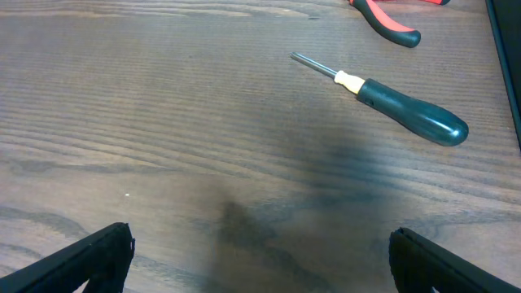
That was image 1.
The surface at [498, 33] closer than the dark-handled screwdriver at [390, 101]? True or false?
false
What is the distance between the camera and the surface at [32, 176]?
0.220 m
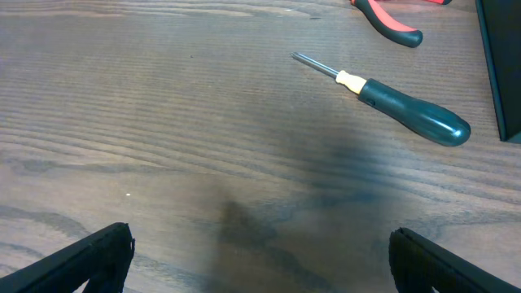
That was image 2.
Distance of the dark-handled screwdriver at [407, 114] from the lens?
0.187 m
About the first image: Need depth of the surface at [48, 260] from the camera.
0.065 m
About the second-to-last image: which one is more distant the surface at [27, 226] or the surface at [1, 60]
the surface at [1, 60]
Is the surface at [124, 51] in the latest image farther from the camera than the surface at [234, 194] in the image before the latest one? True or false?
true
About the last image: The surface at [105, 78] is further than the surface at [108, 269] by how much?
0.181 m
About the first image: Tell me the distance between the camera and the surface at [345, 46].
0.241 m
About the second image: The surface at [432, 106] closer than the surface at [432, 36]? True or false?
true
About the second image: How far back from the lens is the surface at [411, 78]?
0.216 m
